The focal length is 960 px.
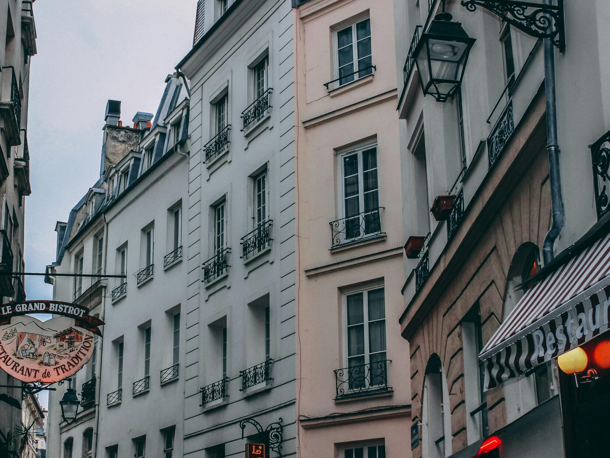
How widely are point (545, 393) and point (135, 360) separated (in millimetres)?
20865

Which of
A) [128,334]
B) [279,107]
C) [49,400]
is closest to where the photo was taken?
[279,107]

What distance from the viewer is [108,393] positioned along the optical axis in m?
29.8

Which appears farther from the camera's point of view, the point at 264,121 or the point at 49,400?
the point at 49,400

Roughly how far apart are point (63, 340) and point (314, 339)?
7.40 m

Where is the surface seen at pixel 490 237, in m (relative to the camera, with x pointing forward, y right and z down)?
(10.53, 2.01, 0.09)

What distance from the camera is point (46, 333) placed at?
13.7m

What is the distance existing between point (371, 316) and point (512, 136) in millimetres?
10571

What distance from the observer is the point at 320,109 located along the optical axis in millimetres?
21527

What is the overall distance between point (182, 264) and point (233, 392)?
5084mm

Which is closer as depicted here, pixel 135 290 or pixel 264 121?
pixel 264 121

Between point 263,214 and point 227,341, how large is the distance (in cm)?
326

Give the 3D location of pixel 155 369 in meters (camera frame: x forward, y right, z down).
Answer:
(27.04, -4.27, 4.00)

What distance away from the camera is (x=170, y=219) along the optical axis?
92.1ft

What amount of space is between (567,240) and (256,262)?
14.8 m

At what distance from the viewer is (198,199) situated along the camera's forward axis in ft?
85.1

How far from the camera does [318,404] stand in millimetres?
19593

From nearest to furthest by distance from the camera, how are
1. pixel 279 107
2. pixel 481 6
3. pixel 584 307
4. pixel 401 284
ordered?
pixel 584 307, pixel 481 6, pixel 401 284, pixel 279 107

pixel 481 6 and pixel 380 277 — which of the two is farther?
pixel 380 277

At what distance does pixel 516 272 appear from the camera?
32.0 ft

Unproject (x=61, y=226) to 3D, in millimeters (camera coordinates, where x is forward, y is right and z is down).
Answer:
(43066, -11116, -134)

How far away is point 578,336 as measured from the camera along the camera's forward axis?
608 cm

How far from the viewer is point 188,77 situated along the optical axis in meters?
28.2
